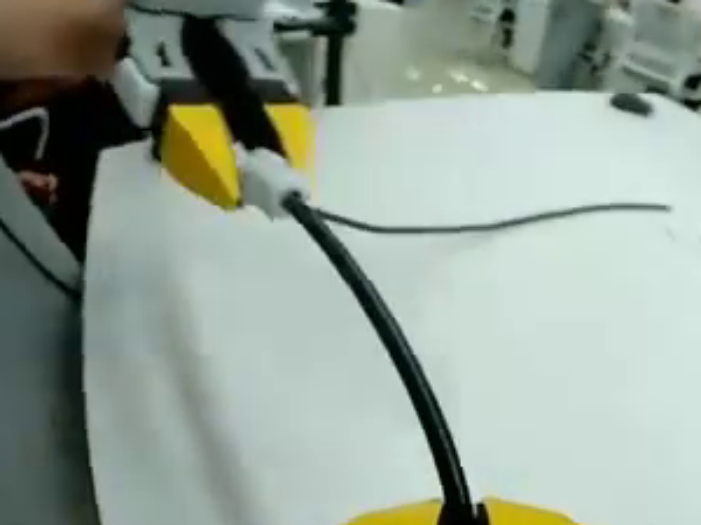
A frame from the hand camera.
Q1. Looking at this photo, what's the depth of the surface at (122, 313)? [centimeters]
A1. 35.5

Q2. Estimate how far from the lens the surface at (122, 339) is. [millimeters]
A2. 332

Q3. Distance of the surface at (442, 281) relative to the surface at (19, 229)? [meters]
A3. 0.351

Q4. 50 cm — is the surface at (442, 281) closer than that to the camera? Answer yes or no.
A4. Yes.

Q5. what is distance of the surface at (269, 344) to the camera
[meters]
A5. 0.331

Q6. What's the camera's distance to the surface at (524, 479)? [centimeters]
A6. 24.1

